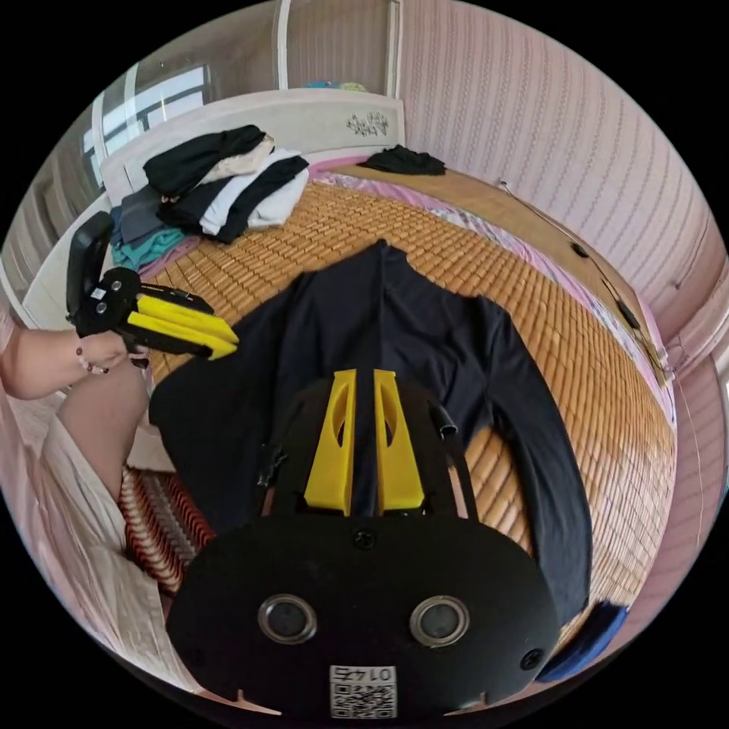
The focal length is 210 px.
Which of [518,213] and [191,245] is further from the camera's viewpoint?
[518,213]

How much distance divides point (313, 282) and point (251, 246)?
31.6 centimetres

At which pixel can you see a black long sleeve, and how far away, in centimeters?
[396,334], 34.1 centimeters

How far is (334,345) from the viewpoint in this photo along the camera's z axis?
1.021 ft

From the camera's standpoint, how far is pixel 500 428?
0.270 m

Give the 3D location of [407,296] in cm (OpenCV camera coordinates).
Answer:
(8.0, -14.5, 39.0)

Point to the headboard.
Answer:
(318, 114)

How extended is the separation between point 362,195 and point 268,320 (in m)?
0.699

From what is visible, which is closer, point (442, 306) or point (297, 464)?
point (297, 464)

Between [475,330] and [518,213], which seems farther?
[518,213]

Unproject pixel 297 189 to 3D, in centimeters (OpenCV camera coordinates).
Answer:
(-21.8, -58.3, 51.2)

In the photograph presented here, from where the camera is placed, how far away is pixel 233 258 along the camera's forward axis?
17.74 inches

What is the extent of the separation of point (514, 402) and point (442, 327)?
17.5 cm

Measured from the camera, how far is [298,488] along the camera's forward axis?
6.0cm

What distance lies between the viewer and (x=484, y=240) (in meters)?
0.541

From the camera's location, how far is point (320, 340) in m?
0.312

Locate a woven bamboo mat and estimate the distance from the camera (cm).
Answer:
(318,235), 49.3 cm

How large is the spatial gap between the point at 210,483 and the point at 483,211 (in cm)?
121.4

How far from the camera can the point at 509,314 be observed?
382 mm

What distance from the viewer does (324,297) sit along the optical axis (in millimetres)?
343
